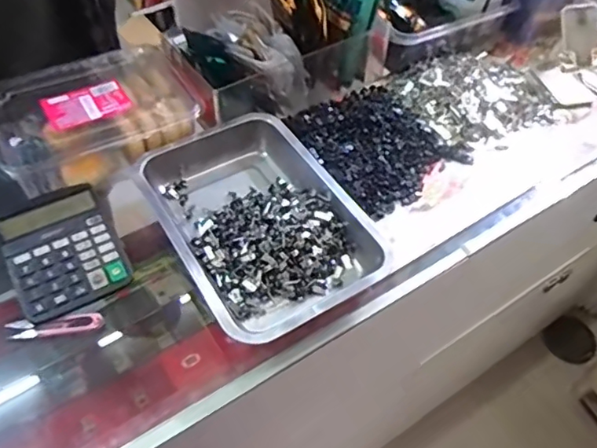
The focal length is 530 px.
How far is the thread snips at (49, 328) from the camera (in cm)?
57.5
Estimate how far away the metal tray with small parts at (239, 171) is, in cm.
65.5
